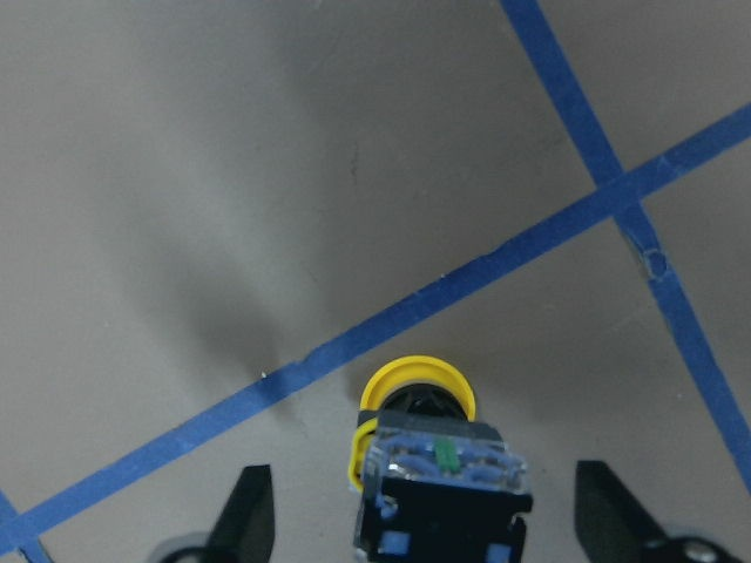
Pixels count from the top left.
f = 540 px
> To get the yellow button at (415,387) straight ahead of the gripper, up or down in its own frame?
up
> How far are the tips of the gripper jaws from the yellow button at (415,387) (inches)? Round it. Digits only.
1
